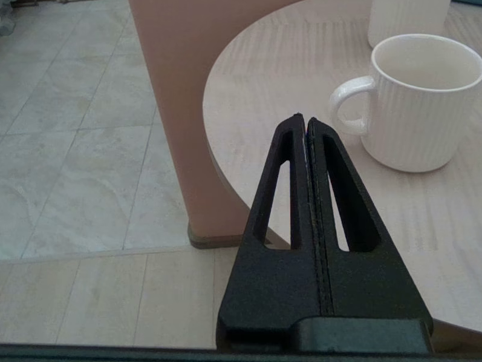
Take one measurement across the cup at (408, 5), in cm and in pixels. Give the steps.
Physical size ≈ 8.8 cm
Opposite edges: (371, 1), (448, 10)
Apparent size = √((448 - 371)² + (10 - 1)²) = 78 px
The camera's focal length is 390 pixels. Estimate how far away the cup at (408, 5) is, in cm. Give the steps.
Depth = focal length × physical size / apparent size = 390 × 8.8 / 78 = 44.0 cm
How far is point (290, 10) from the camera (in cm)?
59.7
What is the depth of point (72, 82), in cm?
160.7
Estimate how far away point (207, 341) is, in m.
0.925
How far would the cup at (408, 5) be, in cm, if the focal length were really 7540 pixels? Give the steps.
Depth = focal length × physical size / apparent size = 7540 × 8.8 / 78 = 850.7 cm
